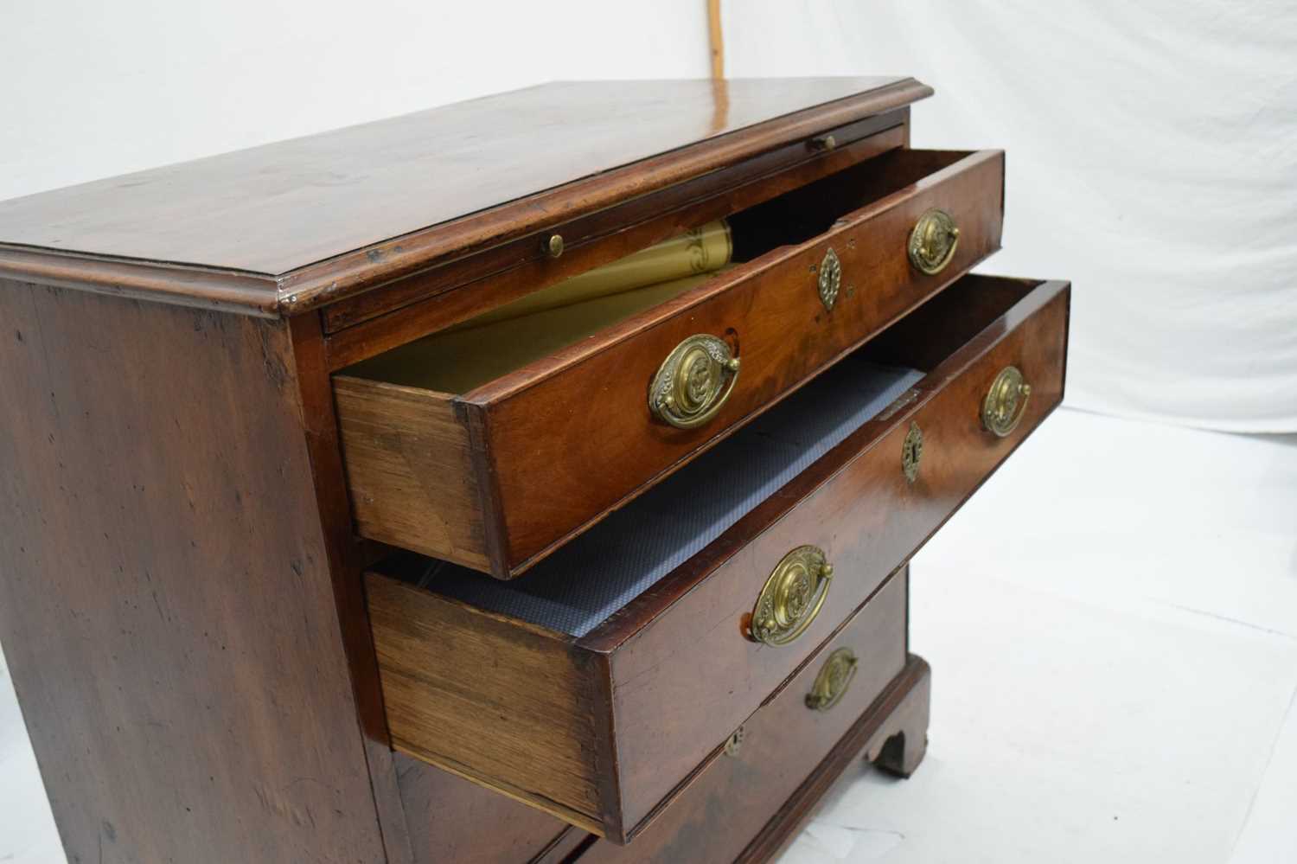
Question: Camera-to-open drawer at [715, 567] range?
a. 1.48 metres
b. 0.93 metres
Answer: a

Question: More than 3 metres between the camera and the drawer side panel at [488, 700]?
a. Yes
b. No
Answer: b

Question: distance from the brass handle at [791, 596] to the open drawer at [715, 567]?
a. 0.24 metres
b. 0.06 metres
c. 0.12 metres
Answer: c

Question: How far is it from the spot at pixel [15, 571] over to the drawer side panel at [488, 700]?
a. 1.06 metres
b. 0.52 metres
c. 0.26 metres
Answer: b

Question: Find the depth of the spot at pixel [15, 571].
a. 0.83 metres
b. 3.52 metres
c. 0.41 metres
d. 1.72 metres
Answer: d

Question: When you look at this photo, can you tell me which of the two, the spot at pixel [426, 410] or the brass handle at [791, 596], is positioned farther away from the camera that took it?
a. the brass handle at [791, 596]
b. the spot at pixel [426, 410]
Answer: a

